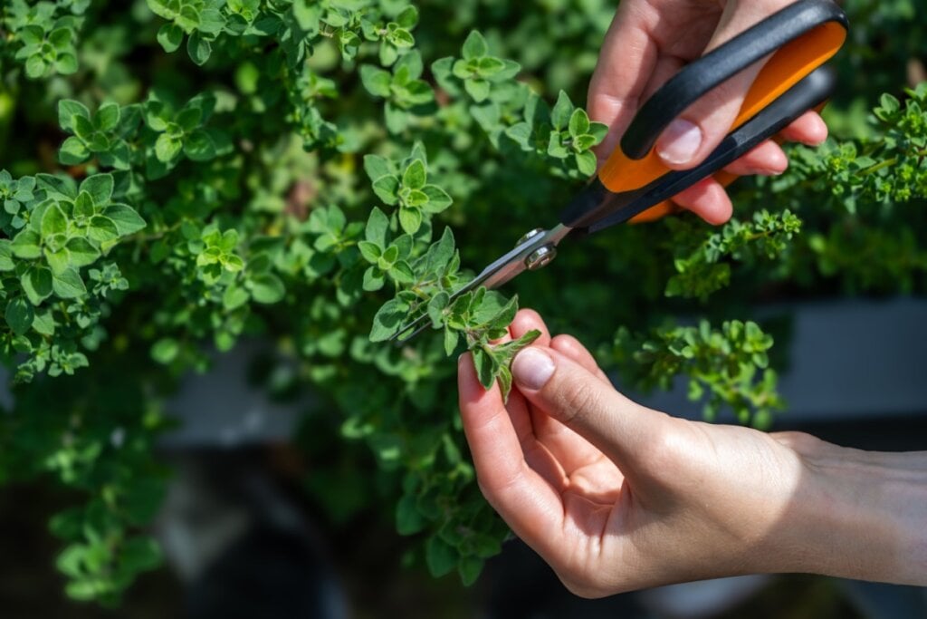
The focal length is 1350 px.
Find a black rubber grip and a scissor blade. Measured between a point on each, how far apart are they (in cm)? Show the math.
Black rubber grip: pixel (729, 150), depth ≈ 48.4 cm
Scissor blade: pixel (492, 275), depth ≈ 49.1 cm
Gap across the image ≈ 9.6 cm
Depth gap = 49.1 - 48.4 = 0.7 cm
Distance = sqrt(gap across the image^2 + depth gap^2) = sqrt(9.6^2 + 0.7^2) = 9.6 cm
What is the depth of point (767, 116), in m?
0.487
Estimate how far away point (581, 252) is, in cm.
59.2
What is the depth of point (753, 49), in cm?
44.8
